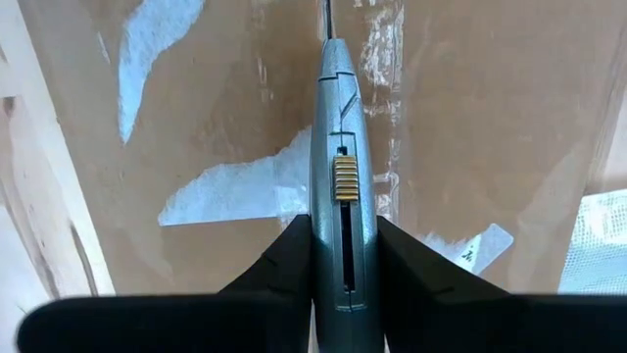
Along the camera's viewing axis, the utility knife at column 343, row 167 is eighty-nine millimetres out.
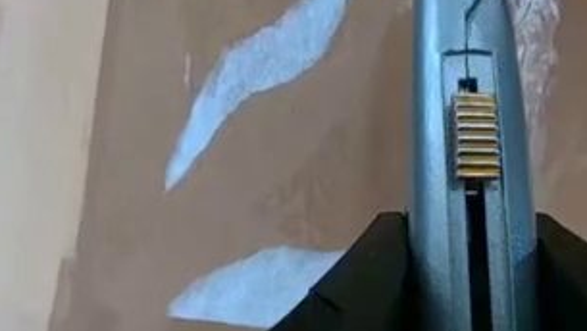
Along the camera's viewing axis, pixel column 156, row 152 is one hundred ninety-four millimetres out.
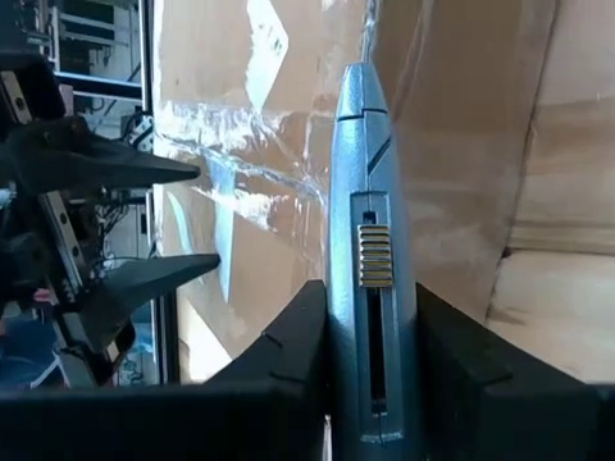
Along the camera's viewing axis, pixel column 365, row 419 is seventy-four millimetres out.
